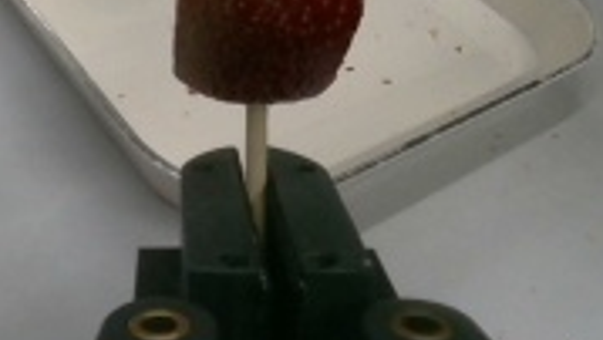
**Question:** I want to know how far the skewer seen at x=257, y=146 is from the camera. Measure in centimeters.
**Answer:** Depth: 9.0 centimeters.

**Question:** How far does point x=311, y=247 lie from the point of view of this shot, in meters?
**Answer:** Around 0.078 meters.

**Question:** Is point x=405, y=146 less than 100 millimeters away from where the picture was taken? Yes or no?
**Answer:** No

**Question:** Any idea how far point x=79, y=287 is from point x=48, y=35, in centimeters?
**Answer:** It comes to 5.8 centimeters.

